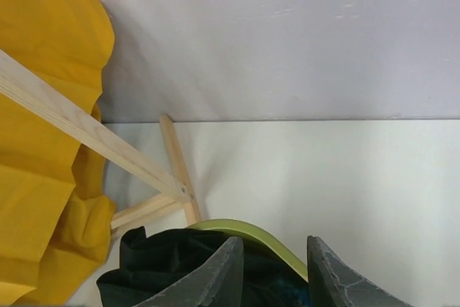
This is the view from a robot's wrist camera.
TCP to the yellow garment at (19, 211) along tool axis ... 12 cm
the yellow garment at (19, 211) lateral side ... left
